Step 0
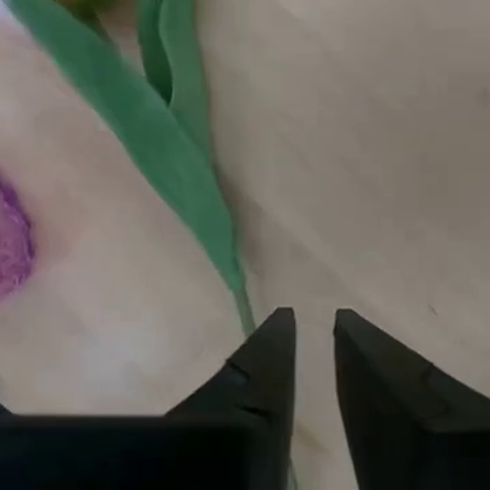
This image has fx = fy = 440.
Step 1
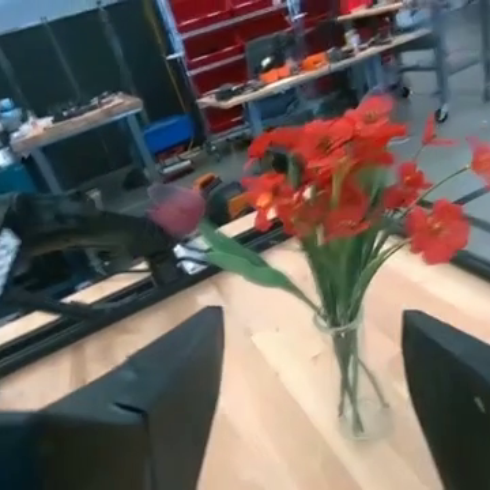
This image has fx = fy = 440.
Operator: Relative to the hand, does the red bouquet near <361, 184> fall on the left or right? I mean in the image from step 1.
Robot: From what I can see, right.
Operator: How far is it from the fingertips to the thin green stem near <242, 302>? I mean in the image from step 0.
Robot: It's 5.1 cm.
